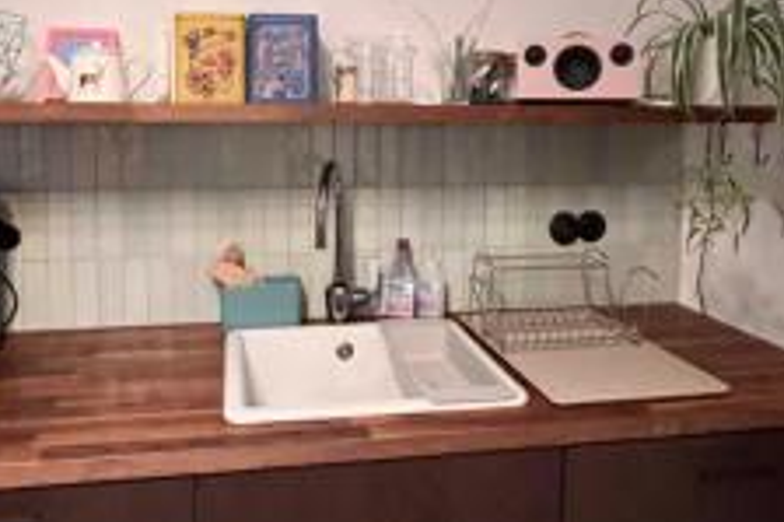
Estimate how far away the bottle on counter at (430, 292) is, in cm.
166.6
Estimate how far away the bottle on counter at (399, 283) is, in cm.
164.9
